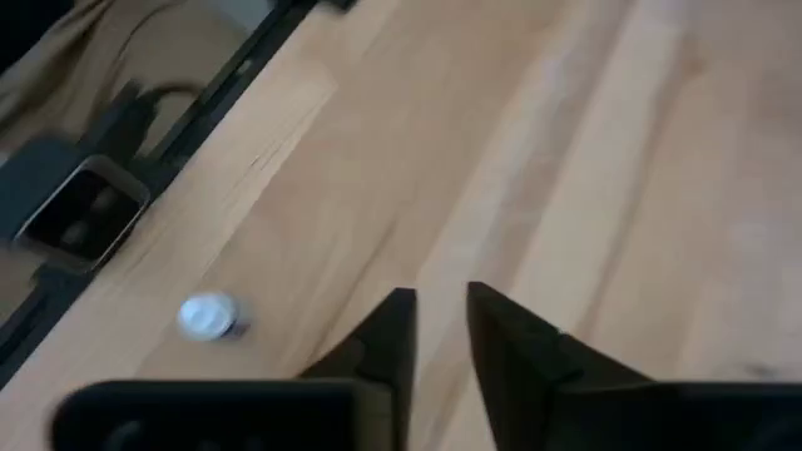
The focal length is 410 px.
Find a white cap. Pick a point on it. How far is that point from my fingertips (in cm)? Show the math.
Where the fingertips would meet: at (442, 297), depth ~ 10.9 cm
White cap: at (207, 313), depth ~ 15.6 cm
Ahead = object depth - fingertip depth = 15.6 - 10.9 = 4.7 cm
Right of the fingertips ~ -8.6 cm
Down from the fingertips ~ 1.5 cm
Total distance = sqrt(ahead**2 + right**2 + down**2) = sqrt(4.7**2 + (-8.6)**2 + 1.5**2) = 9.9 cm
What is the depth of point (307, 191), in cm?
21.9
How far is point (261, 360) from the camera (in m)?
0.19
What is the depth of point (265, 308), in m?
0.20
